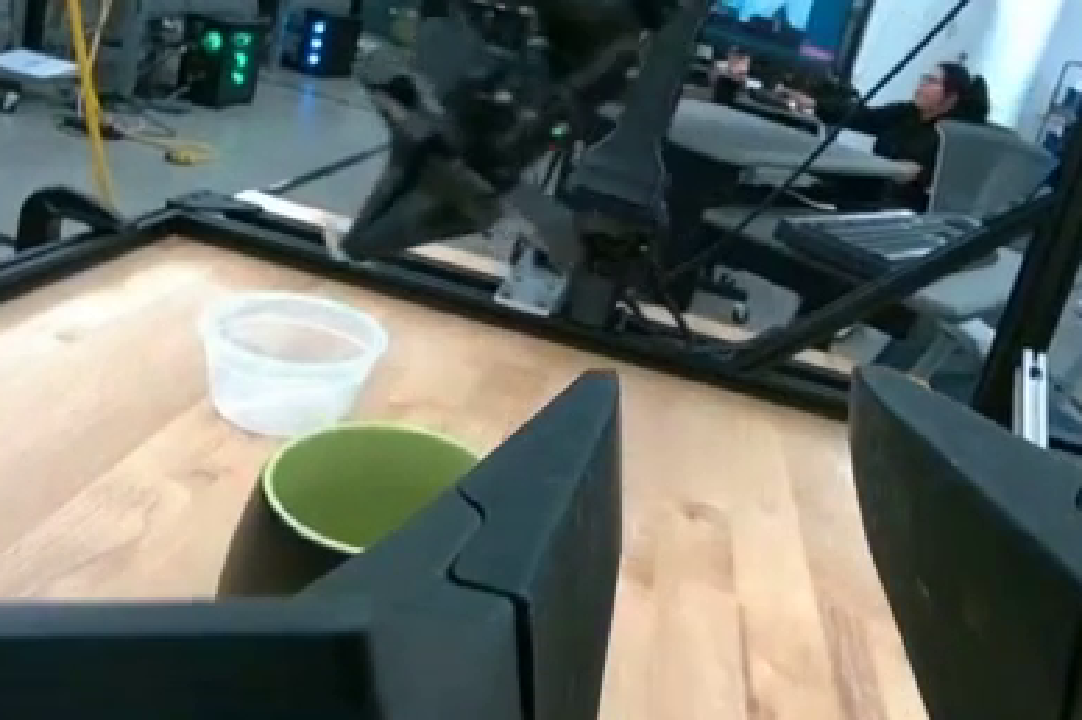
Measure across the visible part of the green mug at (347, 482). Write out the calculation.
Actual size ≈ 8.4 cm
Edge pixels: (227, 560), (424, 433)
Size in pixels = √((424 − 227)² + (560 − 433)²) = 234 px
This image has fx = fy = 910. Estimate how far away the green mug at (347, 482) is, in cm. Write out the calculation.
Distance from the camera = focal length × actual size ÷ size in pixels = 910 × 8.4 ÷ 234 = 32.7 cm
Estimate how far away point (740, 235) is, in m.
1.080
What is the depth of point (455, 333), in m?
0.730
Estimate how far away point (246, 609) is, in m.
0.035
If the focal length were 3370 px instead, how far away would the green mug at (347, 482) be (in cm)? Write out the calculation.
Distance from the camera = focal length × actual size ÷ size in pixels = 3370 × 8.4 ÷ 234 = 121.0 cm
